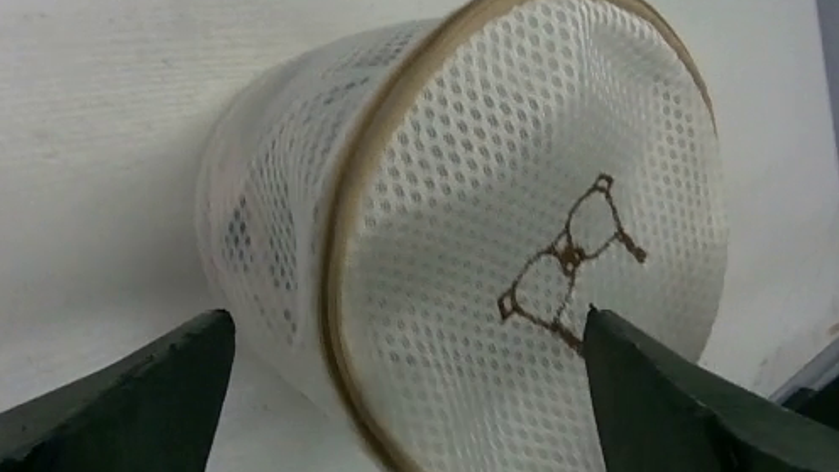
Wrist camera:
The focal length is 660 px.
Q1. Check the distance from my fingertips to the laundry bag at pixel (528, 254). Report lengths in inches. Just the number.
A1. 2

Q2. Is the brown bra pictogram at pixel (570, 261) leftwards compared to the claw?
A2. No.

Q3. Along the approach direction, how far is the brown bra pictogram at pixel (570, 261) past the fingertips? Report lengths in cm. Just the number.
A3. 4

